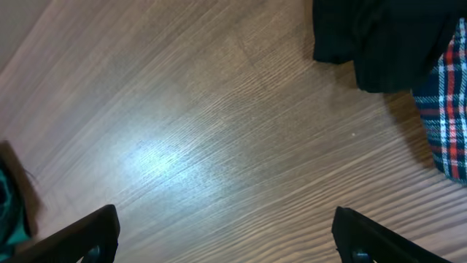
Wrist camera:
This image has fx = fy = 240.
For the plaid cloth at (449, 125) versus the black garment at (379, 36), the item nearer the tool tip is the black garment.
